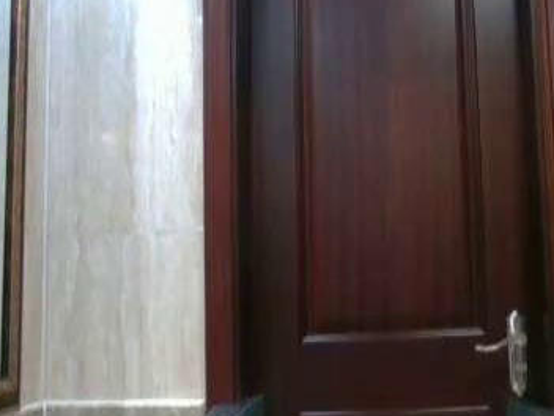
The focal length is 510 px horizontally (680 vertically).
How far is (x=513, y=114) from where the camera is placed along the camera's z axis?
116.0cm

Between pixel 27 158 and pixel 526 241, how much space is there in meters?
1.15

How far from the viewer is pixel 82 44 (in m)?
1.32

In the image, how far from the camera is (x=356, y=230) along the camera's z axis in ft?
4.00

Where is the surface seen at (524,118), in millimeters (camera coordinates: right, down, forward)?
(585, -160, 1147)

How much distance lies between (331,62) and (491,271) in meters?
0.55

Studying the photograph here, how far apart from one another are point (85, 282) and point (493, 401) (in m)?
0.96

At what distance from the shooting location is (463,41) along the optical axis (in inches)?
47.55

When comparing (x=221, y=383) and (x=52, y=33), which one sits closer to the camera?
(x=221, y=383)

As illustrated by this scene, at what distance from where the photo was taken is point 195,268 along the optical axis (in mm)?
1195

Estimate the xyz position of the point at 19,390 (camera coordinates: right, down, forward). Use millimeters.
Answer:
(-525, 285, 1140)

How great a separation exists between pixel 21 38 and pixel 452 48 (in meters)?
0.97

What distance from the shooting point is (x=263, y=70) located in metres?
1.31

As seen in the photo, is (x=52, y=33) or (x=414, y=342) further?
(x=52, y=33)

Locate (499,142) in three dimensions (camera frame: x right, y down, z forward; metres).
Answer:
(0.529, -0.118, 1.162)

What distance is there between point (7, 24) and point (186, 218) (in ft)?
1.60

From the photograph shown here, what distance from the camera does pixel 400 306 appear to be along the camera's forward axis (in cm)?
117.9

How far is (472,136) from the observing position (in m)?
1.18

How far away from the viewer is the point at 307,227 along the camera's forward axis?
124.5 centimetres

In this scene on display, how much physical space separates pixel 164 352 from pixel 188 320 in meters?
0.07

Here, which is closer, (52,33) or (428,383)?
(428,383)
